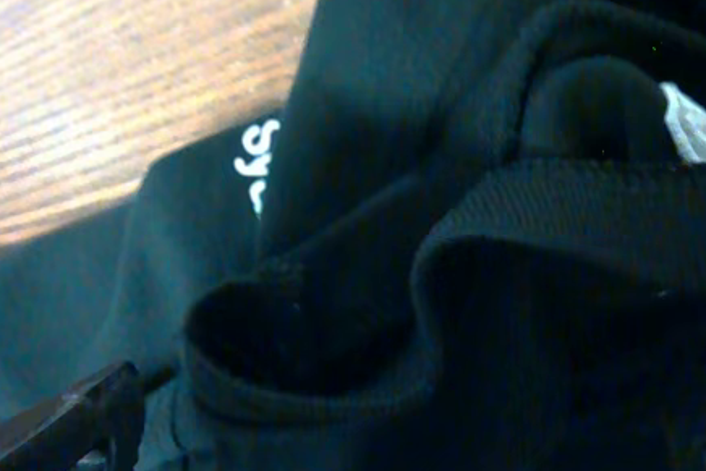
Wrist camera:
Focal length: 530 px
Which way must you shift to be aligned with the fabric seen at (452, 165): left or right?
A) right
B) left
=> A
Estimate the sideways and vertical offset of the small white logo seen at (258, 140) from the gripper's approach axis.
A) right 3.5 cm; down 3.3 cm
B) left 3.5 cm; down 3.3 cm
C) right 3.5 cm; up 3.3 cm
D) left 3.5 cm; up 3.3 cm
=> D
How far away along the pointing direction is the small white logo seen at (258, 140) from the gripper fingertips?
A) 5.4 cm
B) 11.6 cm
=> A
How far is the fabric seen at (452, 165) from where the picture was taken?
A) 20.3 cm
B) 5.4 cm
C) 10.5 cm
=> C
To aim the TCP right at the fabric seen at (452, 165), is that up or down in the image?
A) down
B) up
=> B
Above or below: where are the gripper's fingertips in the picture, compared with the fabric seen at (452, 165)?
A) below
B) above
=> A
